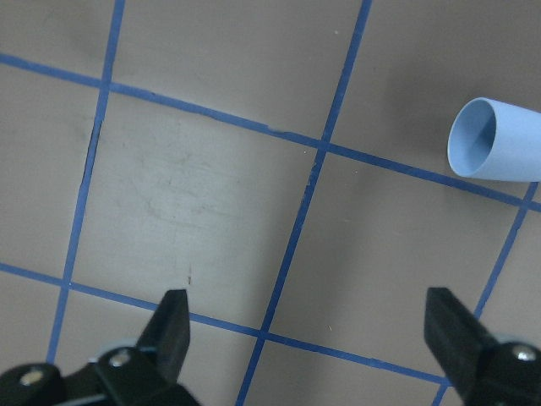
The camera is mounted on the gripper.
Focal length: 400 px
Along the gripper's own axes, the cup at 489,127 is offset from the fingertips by 8.1 in right, 2.4 in up and 11.0 in forward.
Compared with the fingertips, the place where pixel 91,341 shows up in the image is lower.
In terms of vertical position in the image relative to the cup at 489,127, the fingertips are further down.
